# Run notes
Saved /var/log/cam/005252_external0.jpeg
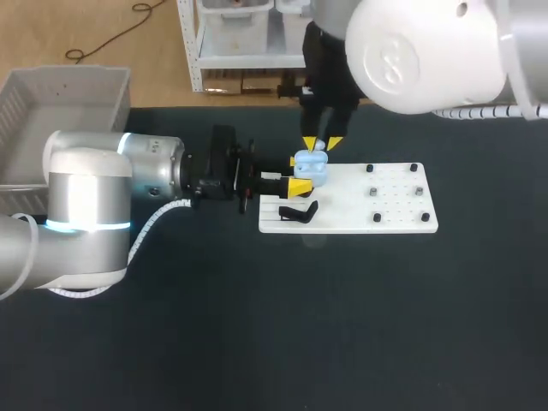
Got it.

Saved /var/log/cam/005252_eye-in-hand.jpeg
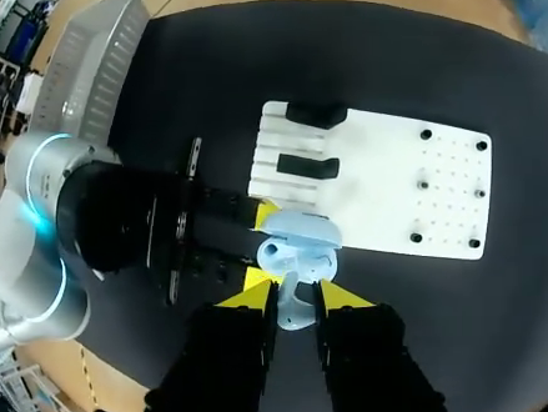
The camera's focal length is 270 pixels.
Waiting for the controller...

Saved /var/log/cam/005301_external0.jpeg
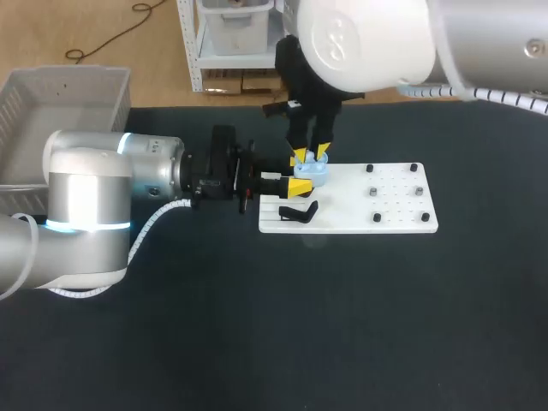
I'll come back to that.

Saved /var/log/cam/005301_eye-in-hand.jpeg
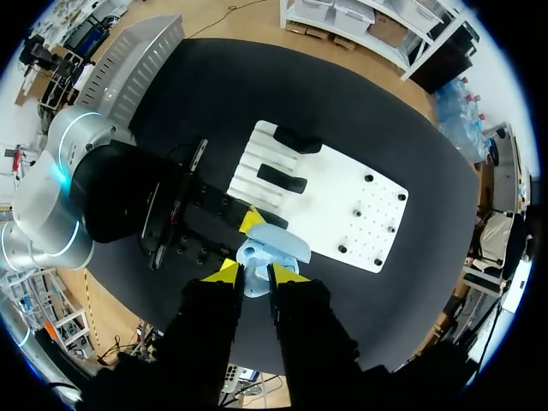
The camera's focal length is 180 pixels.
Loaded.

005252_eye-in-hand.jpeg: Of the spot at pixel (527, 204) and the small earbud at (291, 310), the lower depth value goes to the small earbud at (291, 310).
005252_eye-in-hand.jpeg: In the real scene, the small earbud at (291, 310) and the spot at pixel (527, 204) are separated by 35.7 centimeters, point to point.
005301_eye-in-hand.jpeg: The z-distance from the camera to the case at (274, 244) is 11.7 centimeters.
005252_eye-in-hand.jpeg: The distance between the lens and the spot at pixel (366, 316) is 8.2 centimeters.
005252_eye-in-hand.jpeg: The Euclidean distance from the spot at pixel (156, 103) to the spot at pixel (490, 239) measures 50.7 centimeters.
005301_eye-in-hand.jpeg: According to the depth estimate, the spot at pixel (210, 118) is 27.7 centimeters from the camera.
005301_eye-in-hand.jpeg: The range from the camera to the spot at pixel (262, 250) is 12.9 centimeters.
